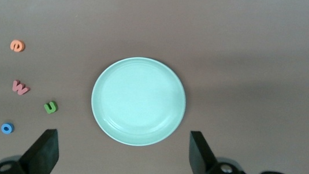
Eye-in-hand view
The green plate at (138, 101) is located 34 centimetres from the end effector's fingertips.
